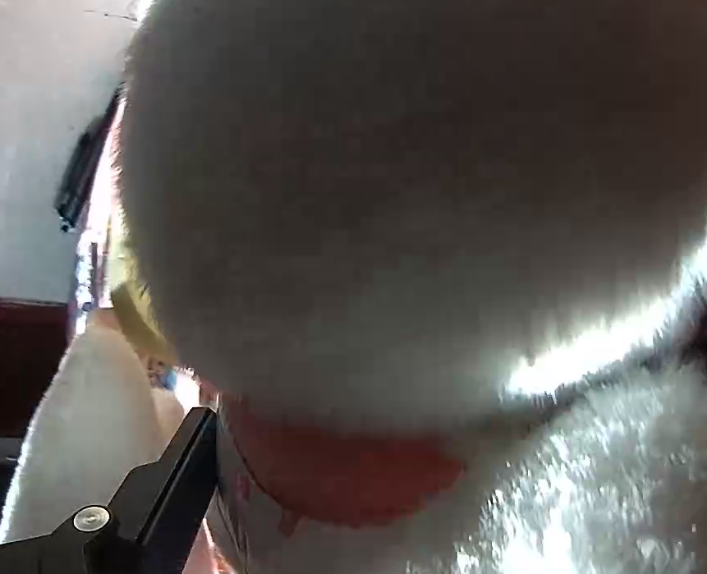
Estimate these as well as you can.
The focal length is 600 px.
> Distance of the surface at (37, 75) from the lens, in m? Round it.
about 0.54 metres
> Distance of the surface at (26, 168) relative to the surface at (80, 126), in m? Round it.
about 0.13 metres
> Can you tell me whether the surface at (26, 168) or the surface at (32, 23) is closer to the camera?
the surface at (32, 23)
